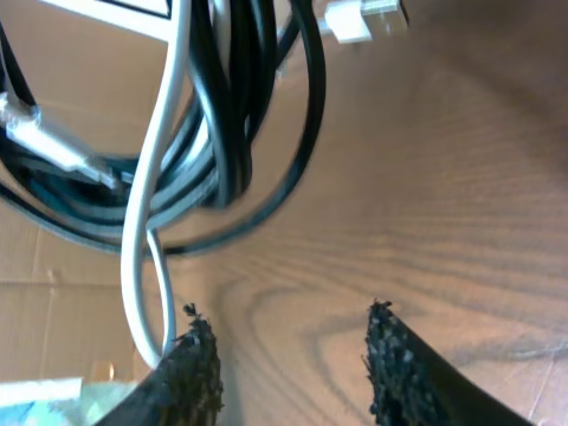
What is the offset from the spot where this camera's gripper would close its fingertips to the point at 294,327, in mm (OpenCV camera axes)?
(9, 55, 207)

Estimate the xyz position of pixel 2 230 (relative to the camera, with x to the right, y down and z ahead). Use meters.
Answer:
(-0.589, 0.036, 0.791)

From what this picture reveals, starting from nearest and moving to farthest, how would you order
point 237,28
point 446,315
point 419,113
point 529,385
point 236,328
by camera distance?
point 237,28
point 529,385
point 446,315
point 419,113
point 236,328

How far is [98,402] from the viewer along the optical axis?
34.29 inches

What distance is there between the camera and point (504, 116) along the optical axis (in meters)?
0.170

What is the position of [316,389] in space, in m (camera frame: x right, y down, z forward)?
(0.023, 0.123, 0.266)

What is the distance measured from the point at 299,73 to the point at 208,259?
267mm

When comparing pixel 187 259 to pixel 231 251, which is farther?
pixel 187 259

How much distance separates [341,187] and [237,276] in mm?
188

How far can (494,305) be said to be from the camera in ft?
0.541

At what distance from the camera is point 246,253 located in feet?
1.298

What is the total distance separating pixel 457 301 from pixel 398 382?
129 mm

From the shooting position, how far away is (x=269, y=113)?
390 mm

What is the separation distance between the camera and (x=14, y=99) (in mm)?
115

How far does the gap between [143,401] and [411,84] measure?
21.4 centimetres

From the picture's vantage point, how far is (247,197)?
0.408 meters

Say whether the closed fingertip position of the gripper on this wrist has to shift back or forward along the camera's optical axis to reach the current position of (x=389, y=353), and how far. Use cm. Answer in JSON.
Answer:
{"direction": "back", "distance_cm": 2.1}

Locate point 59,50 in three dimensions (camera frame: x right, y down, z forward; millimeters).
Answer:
(-488, -354, 820)

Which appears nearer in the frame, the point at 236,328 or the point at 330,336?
the point at 330,336

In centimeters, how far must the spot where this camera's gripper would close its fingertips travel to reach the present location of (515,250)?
11.8

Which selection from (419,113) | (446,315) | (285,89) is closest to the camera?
(446,315)

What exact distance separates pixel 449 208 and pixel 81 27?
93.7 cm

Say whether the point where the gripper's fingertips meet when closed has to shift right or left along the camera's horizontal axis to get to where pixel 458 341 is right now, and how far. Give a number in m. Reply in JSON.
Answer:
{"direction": "right", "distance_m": 0.082}

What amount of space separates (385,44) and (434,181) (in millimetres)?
104

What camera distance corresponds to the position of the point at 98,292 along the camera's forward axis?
0.877 meters

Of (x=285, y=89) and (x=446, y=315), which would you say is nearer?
(x=446, y=315)

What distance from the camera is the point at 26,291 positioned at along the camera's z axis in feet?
2.649
